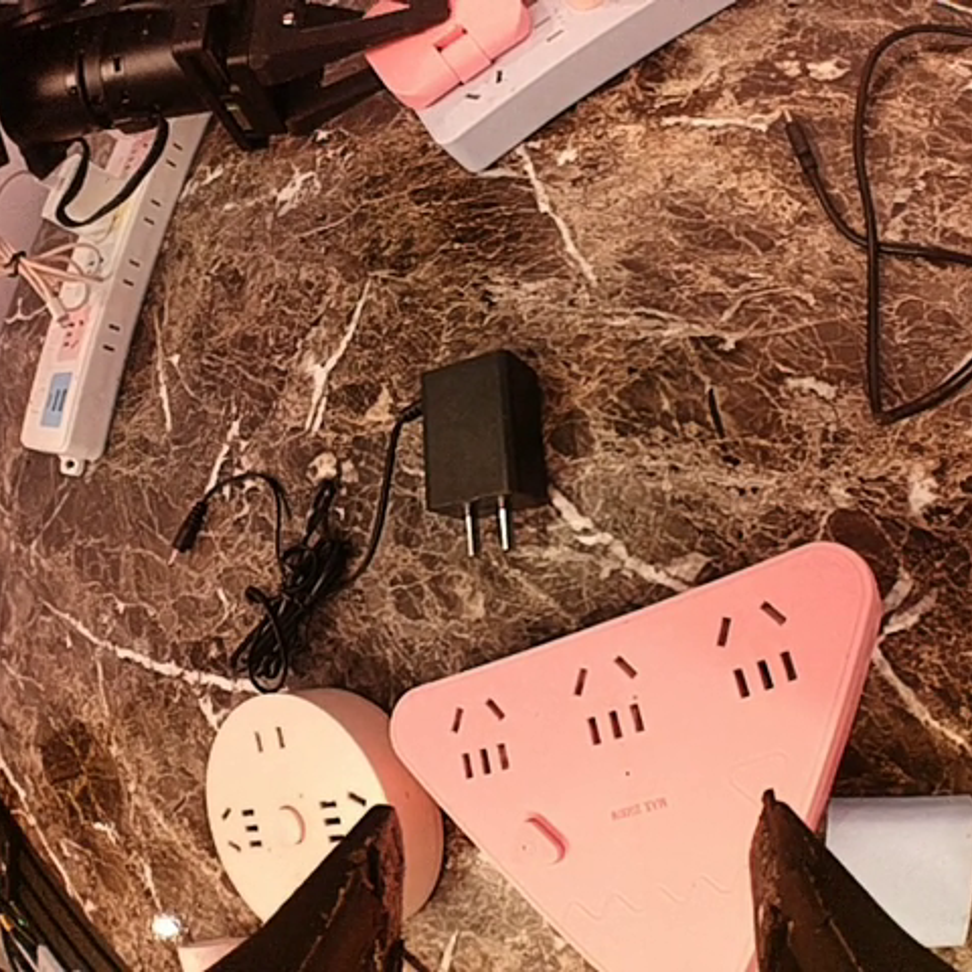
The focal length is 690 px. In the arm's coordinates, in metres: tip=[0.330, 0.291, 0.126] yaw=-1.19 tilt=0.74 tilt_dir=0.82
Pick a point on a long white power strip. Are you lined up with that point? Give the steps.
Long white power strip: at (88, 345)
Spot straight below the gripper: (689, 753)
Error right in the image ≈ -0.340 m
Error up in the image ≈ 0.182 m
Image right, in the arm's axes = (cos(yaw), sin(yaw)) = (cos(-1.19), sin(-1.19)) = (0.372, -0.928)
Image up, in the arm's axes = (-sin(yaw), cos(yaw)) = (0.928, 0.372)
Move = error right × image right + error up × image up = -0.340 × (0.372, -0.928) + 0.182 × (0.928, 0.372) = (0.042, 0.383) m
New position = tip + move = (0.330, 0.291) + (0.042, 0.383) = (0.372, 0.674) m
Length of the move = √(0.042² + 0.383²) = 0.385 m
Lined up (within 0.02 m)? 0.385 ≥ 0.02, so no
